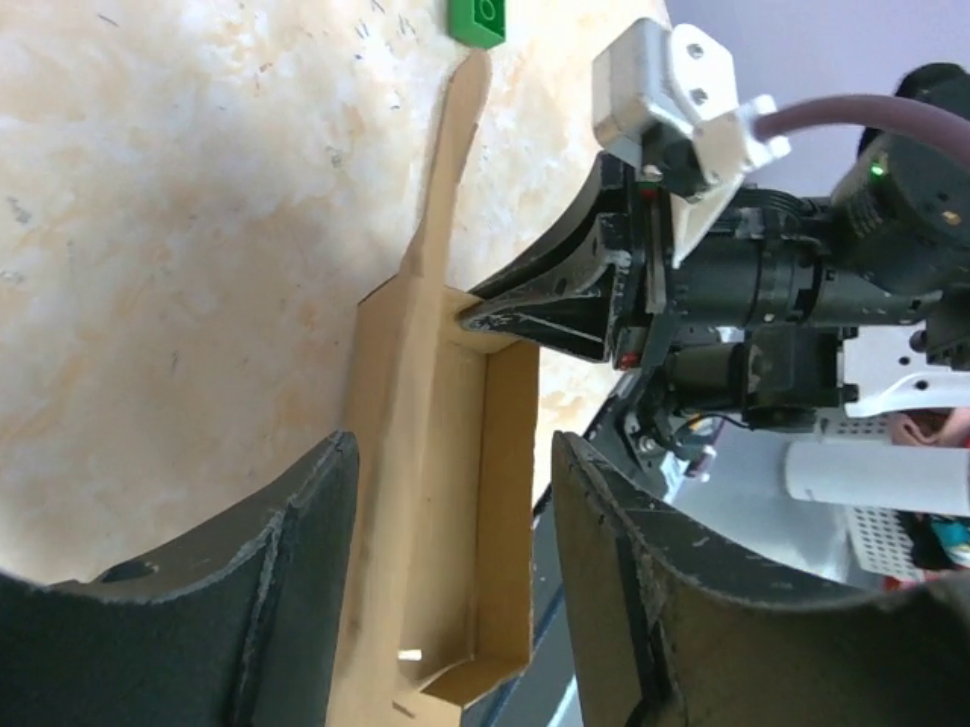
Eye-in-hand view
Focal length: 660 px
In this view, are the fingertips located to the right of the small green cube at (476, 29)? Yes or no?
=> No
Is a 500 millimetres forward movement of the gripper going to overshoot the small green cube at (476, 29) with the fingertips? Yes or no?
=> Yes
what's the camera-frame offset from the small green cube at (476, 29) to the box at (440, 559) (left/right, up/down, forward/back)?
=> 22 millimetres to the left; 314 millimetres down; 51 millimetres back
